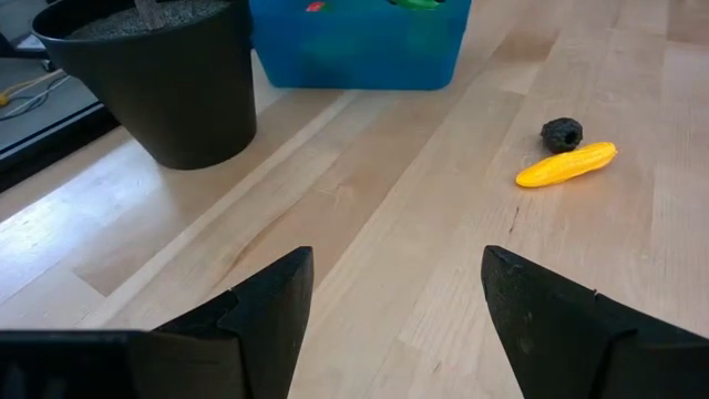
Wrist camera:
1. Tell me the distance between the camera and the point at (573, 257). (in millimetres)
About 184 millimetres.
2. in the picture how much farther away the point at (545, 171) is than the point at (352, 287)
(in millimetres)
About 35 millimetres.
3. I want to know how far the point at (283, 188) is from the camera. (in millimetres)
About 233 millimetres.
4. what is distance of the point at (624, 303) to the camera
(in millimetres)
About 165 millimetres.
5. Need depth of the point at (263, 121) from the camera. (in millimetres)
About 291 millimetres.
